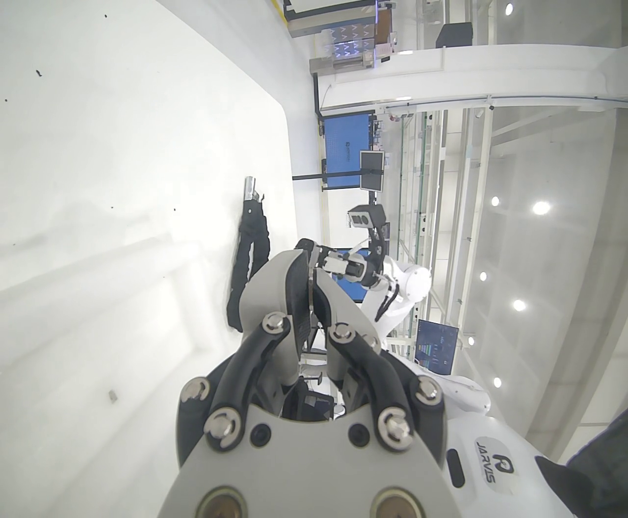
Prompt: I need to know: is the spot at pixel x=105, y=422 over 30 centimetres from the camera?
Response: no

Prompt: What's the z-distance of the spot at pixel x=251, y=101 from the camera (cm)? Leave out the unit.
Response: 48.4

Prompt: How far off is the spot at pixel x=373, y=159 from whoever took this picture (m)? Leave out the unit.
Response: 2.073

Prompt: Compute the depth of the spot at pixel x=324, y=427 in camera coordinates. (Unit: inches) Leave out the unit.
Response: 2.4

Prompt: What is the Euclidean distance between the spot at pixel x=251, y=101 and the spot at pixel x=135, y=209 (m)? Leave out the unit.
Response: 0.388

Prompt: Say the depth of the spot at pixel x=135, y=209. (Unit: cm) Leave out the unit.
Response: 23.3

